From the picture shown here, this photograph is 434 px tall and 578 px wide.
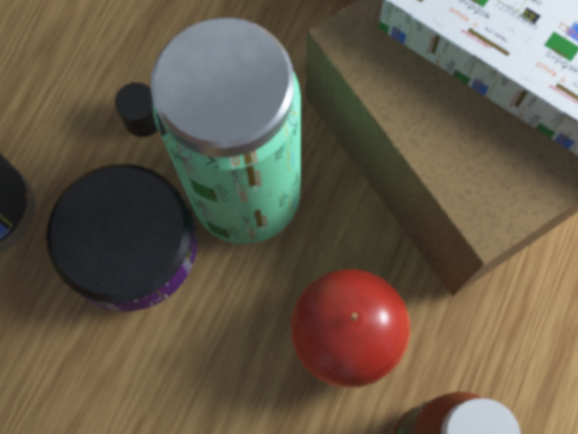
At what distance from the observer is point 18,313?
1.489ft

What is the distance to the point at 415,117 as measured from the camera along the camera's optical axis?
40.2 cm

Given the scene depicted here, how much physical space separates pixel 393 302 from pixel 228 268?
0.113 meters

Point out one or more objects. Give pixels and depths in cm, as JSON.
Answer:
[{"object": "cap", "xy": [136, 109], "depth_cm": 46.5}]

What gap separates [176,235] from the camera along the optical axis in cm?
43.1

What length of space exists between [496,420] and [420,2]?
213mm

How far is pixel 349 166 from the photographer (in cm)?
48.0

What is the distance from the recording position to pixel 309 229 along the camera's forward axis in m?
0.467

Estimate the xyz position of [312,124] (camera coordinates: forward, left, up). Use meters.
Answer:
(0.489, -0.015, 0.059)

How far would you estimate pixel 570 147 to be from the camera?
1.284 feet

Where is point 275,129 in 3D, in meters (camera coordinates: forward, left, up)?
(0.332, 0.006, 0.038)

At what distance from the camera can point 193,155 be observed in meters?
0.341

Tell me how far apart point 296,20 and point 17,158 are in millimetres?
205

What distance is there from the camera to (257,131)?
325 millimetres
